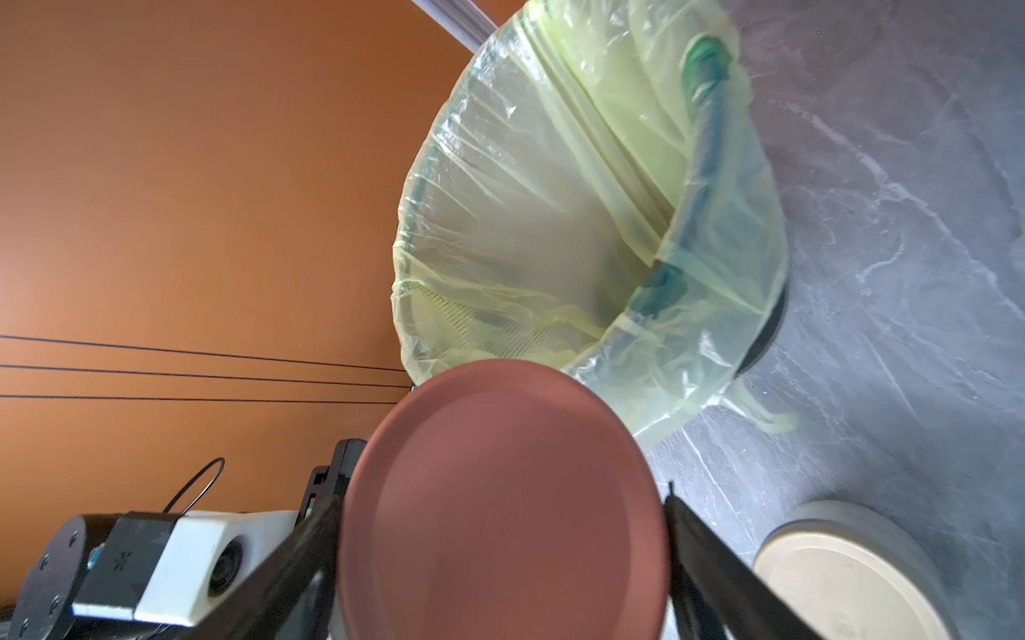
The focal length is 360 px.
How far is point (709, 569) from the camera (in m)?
0.072
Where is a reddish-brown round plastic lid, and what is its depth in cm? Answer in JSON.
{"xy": [503, 525], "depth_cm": 8.4}
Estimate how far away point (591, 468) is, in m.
0.084
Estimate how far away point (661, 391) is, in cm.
15.4
